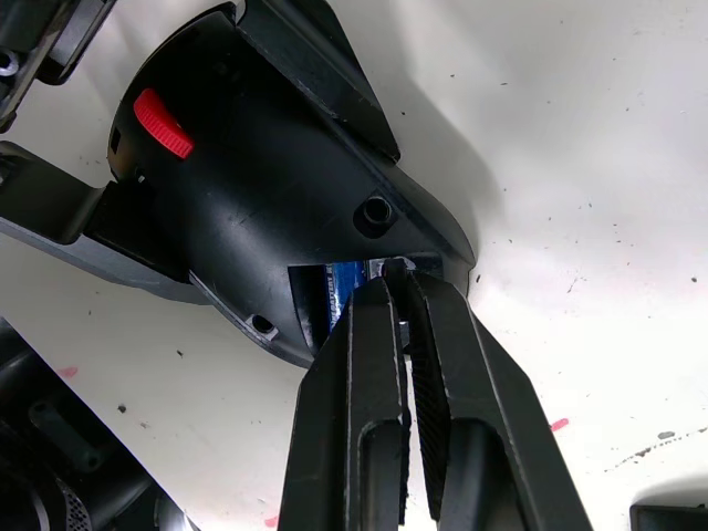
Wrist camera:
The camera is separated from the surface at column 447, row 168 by 0.114 meters.
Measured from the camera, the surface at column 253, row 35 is 0.089 meters away.
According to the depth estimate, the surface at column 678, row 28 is 0.097 meters from the camera.
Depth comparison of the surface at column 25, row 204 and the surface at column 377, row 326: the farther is the surface at column 25, row 204.
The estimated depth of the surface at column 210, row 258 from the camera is 0.107 meters.
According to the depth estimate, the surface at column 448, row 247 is 0.100 meters from the camera.
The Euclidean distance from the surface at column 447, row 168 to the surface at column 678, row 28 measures 0.059 meters.
